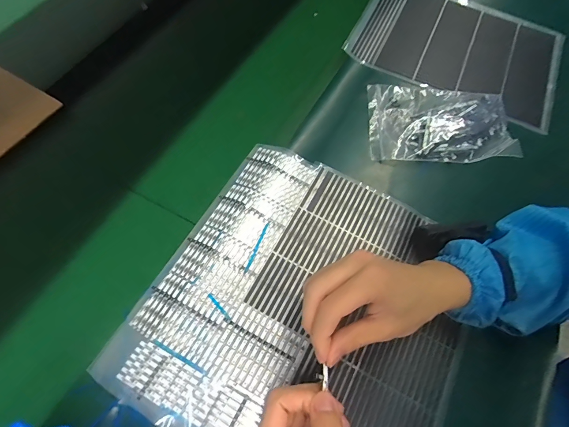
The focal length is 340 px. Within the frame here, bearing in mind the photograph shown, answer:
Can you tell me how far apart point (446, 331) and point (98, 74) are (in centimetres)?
54.7

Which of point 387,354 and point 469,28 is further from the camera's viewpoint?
point 469,28

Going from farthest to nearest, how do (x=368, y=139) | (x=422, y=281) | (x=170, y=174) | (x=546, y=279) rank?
(x=170, y=174) → (x=368, y=139) → (x=546, y=279) → (x=422, y=281)

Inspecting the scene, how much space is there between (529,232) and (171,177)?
46.3 cm

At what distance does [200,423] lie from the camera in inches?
11.92

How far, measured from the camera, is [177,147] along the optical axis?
0.519 meters

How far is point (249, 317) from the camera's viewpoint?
342 millimetres

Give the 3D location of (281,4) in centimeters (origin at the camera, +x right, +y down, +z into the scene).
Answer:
(-0.5, -38.6, 63.1)

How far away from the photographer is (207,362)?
0.324 meters

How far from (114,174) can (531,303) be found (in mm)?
547

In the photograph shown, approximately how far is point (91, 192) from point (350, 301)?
16.94 inches

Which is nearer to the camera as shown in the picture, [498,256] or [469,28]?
[498,256]

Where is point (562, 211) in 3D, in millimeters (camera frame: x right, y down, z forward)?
(280, -2, 345)

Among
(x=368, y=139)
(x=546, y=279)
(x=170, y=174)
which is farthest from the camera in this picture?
(x=170, y=174)

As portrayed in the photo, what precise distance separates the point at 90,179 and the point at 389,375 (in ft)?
1.558

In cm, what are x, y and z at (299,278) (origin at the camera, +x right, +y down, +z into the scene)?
(1.6, 6.9, 36.4)

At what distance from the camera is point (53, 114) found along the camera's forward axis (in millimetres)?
467

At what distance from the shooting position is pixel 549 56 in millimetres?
592

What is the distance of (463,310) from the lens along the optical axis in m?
0.325

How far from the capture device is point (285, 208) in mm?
399

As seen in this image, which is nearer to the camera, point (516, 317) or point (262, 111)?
point (516, 317)

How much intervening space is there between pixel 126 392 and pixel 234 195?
22.2cm

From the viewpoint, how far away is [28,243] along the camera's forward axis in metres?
0.468
